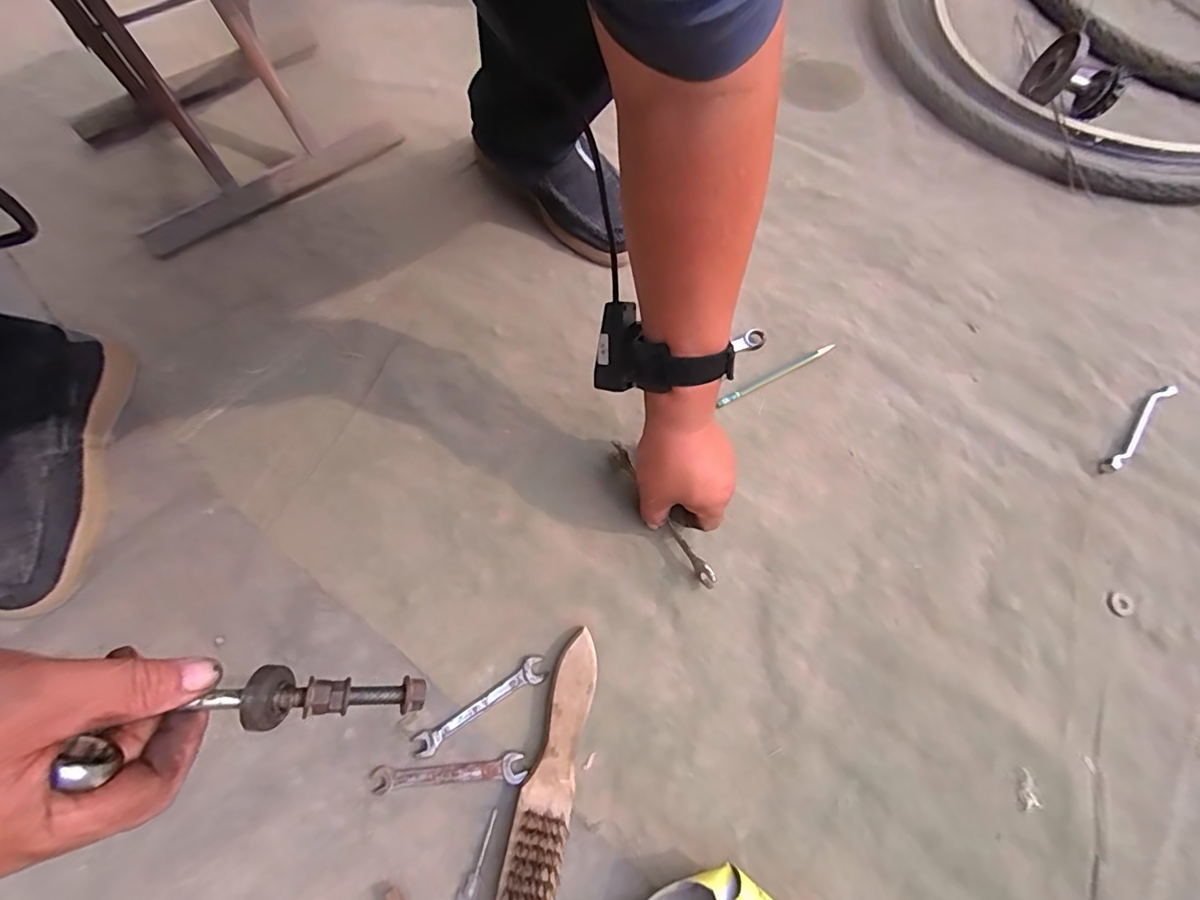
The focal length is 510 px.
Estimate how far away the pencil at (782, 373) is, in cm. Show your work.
Edges: (716, 404), (835, 345)
Real size across the line of sight ≈ 14.4 cm
Size in pixels = sqrt((835 - 716)^2 + (404 - 345)^2) = 133 px
Distance = focal length * real size / size in pixels = 510 * 14.4 / 133 = 55.2 cm
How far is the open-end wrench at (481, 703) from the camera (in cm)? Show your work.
Edges: (414, 754), (543, 660)
Real size across the line of sight ≈ 13.3 cm
Size in pixels = sqrt((543 - 414)^2 + (754 - 660)^2) = 160 px
Distance = focal length * real size / size in pixels = 510 * 13.3 / 160 = 42.4 cm
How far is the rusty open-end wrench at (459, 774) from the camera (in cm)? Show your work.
Edges: (371, 777), (527, 768)
Real size across the line of sight ≈ 12.5 cm
Size in pixels = sqrt((527 - 371)^2 + (777 - 768)^2) = 156 px
Distance = focal length * real size / size in pixels = 510 * 12.5 / 156 = 40.9 cm
